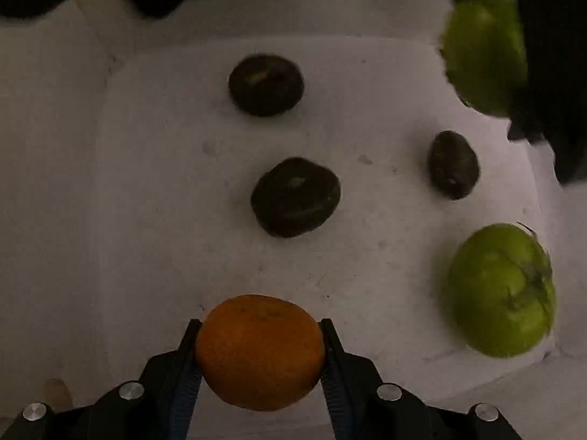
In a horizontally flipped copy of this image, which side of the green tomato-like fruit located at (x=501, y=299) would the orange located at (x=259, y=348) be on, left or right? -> Right.
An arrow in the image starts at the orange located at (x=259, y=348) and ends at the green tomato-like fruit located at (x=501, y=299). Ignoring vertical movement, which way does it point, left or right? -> Right.
